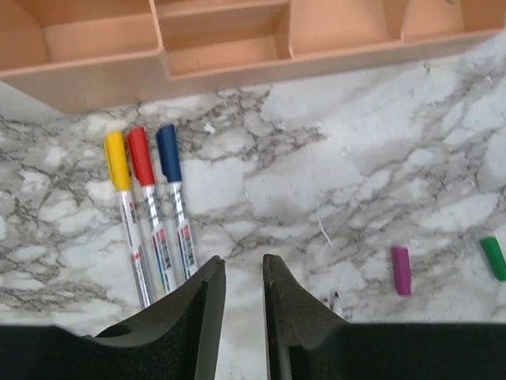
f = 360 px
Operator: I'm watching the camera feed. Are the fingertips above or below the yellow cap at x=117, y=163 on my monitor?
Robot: Below.
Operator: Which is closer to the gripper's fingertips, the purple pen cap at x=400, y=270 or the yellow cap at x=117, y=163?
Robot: The yellow cap.
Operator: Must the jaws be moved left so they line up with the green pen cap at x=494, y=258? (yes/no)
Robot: No.
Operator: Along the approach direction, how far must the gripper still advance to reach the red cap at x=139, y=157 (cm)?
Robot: 11.6 cm.
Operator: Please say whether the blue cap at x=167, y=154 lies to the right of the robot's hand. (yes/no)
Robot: No.
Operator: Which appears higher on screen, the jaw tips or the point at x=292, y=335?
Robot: The jaw tips.
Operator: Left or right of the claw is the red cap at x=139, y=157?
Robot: Left.
